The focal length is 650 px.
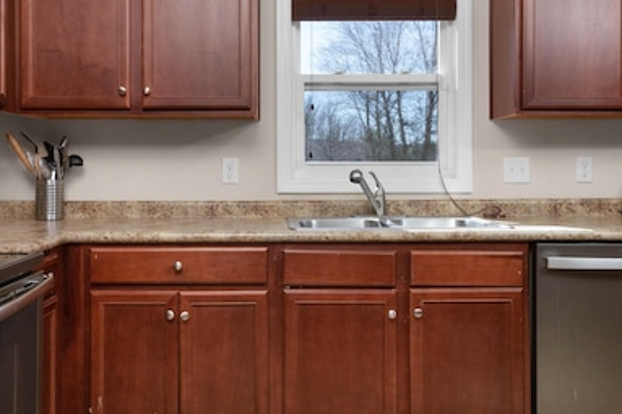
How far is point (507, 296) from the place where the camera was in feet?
7.65

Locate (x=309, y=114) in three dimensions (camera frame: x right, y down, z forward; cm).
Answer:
(-1, -43, 301)

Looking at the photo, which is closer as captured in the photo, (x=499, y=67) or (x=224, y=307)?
(x=224, y=307)

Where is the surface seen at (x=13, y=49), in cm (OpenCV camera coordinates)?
(-116, -61, 249)

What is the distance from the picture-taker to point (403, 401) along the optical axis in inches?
91.9

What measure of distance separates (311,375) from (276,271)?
39cm

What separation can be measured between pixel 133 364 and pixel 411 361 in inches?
38.6

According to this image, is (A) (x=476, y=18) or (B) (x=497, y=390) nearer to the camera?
(B) (x=497, y=390)

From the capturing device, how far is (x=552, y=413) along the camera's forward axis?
2.34 metres

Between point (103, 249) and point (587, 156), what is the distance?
215 centimetres

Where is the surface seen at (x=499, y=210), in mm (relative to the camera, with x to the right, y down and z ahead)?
(844, 14, 2959)

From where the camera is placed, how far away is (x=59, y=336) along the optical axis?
2.20 meters

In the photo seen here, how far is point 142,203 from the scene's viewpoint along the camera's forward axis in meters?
2.89

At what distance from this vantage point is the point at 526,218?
9.51 feet

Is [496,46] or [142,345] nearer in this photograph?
[142,345]

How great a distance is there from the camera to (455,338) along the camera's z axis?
2.33 meters

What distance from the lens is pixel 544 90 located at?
263cm

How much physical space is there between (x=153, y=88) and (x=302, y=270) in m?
0.94

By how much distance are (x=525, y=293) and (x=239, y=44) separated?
1.42m

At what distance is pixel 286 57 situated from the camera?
2904mm

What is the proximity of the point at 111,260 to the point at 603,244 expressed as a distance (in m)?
1.73
